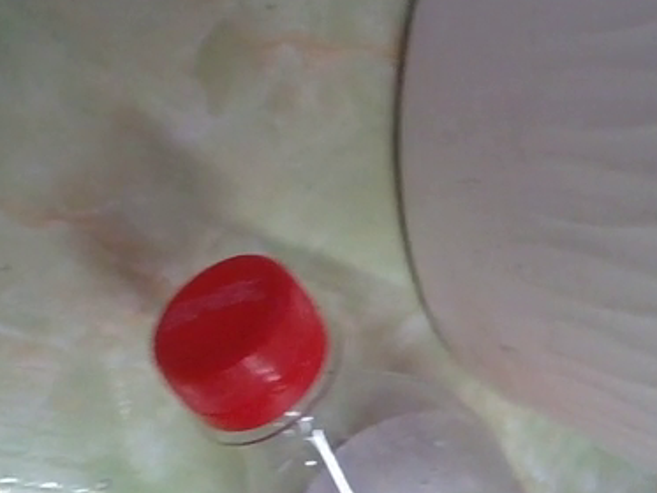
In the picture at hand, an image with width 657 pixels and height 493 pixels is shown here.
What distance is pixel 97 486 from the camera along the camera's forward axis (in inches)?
5.91

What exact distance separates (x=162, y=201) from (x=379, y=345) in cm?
8.4

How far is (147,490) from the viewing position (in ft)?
0.521

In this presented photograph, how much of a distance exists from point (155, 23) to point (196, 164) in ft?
0.101

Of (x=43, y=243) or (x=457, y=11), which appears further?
(x=457, y=11)

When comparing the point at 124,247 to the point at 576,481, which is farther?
the point at 576,481

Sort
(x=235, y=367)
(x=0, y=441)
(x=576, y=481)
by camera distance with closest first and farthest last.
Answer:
(x=235, y=367) < (x=0, y=441) < (x=576, y=481)

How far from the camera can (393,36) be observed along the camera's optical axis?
0.183 metres

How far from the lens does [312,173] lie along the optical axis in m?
0.174

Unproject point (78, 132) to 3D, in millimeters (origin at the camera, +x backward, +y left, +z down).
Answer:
(-133, 49, -22)

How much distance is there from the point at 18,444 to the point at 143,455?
0.029m

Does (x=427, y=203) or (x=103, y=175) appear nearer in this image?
(x=103, y=175)

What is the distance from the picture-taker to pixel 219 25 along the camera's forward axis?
149mm

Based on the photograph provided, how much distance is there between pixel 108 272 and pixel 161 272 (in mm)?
12

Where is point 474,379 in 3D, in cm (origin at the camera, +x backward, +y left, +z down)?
(-23.7, -5.0, 4.5)

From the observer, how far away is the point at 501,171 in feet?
0.529

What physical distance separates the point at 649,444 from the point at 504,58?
9.8 centimetres

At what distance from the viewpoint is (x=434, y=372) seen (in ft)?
0.729

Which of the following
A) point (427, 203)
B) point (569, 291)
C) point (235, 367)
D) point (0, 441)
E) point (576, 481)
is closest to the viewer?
point (235, 367)

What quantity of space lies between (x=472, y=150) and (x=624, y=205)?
4.0 centimetres

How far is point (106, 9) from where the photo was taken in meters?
0.132

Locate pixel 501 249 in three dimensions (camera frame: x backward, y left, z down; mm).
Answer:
(-168, -42, 1)

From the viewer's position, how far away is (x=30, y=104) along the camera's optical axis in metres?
0.126
